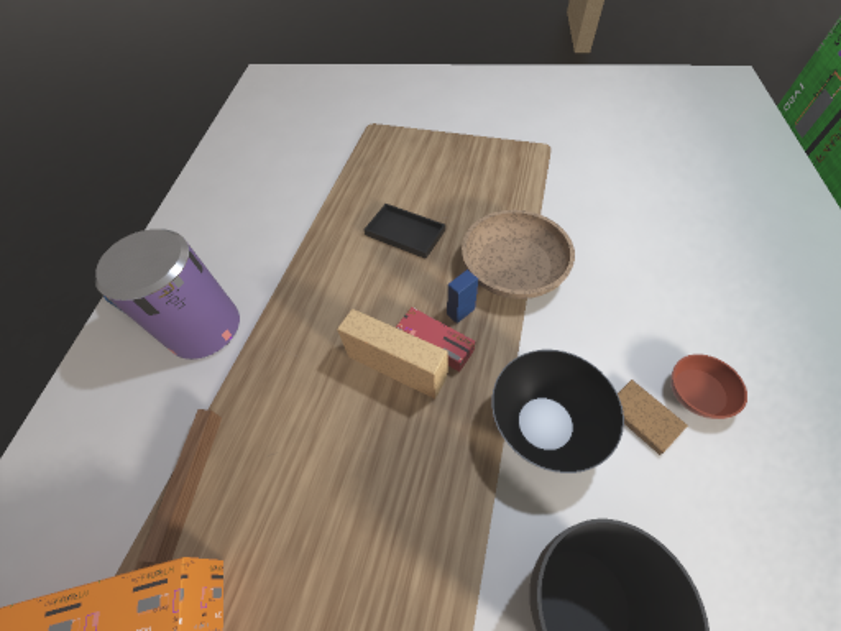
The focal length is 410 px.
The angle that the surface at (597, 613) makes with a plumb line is 90°.
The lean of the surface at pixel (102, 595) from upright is 90°.
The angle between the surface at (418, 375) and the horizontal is 89°.
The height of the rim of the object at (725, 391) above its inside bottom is 1.5 cm.
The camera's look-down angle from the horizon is 57°.
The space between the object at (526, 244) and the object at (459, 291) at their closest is 1.2 cm.
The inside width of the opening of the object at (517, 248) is 10.4 cm.
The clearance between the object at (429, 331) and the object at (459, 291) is 1.7 cm.
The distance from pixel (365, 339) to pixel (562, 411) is 17.9 cm.
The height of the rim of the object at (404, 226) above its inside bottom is 0.8 cm.
